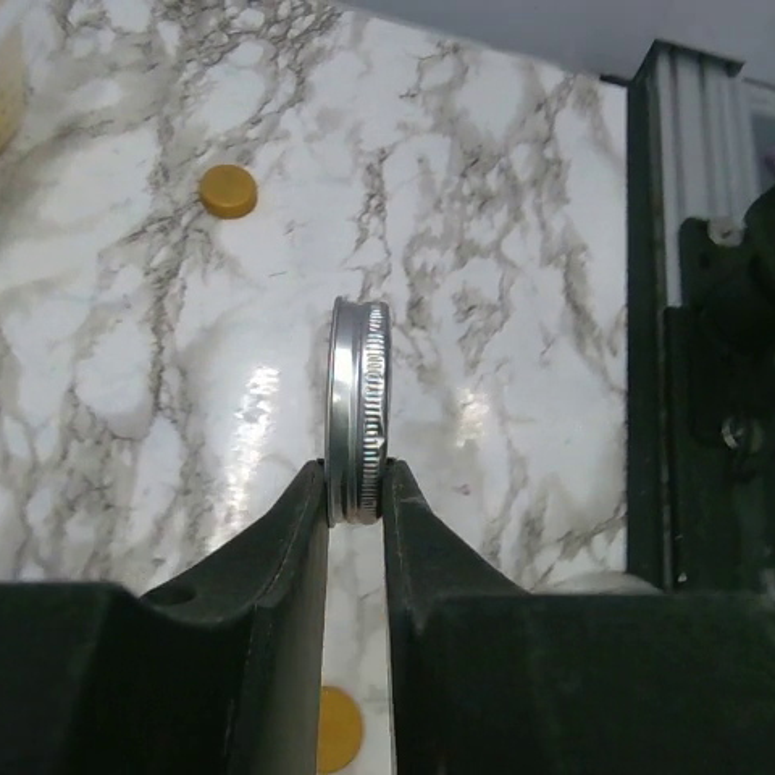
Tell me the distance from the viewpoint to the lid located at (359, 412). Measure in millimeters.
Around 125 mm
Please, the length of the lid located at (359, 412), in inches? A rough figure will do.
Around 2 in
